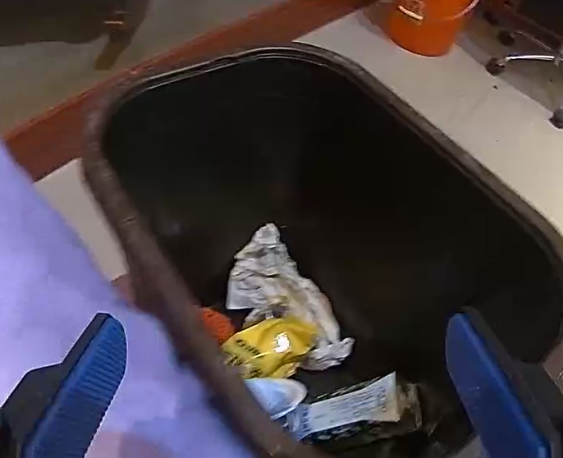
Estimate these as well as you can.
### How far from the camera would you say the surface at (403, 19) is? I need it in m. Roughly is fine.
~1.43m

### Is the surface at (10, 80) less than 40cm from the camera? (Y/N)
N

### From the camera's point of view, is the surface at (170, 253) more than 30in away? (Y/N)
N

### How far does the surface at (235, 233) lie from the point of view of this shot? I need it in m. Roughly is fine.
~0.48m

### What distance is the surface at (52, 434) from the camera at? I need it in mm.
~77mm

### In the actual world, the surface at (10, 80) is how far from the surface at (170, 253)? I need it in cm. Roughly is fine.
~82cm

